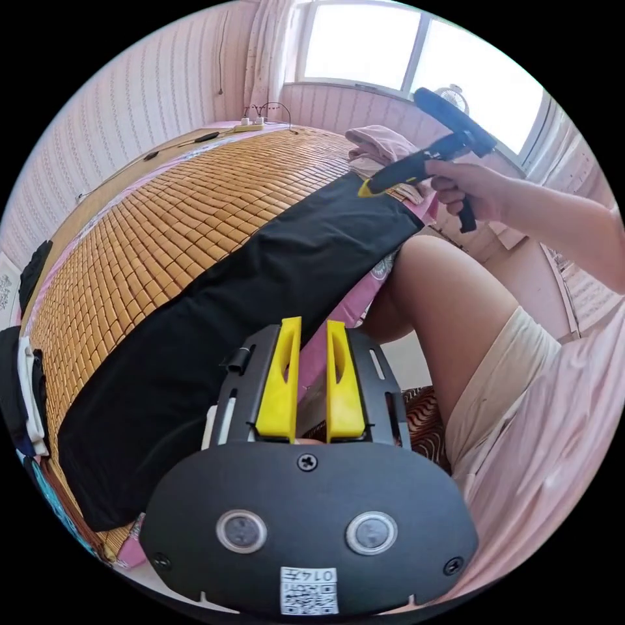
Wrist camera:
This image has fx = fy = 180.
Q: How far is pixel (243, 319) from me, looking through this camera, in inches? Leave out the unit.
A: 10
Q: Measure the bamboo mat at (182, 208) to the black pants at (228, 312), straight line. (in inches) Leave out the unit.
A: 16
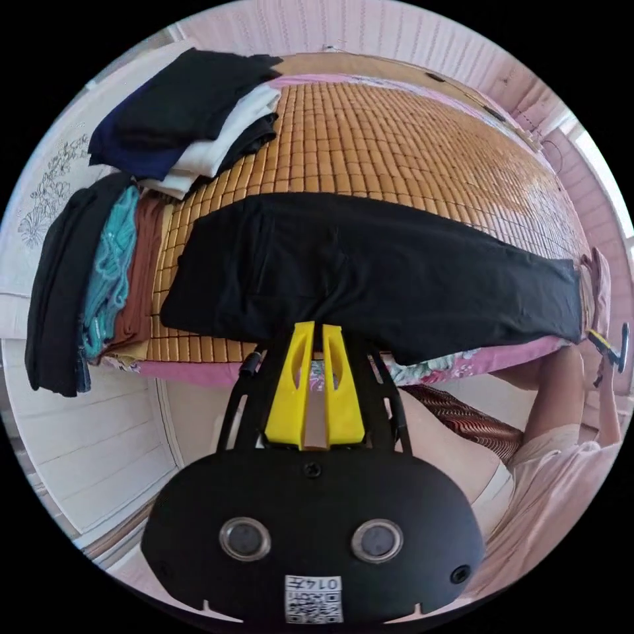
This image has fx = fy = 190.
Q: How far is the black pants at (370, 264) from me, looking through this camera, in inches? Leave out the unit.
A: 10
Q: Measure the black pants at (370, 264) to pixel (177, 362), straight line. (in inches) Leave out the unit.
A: 15
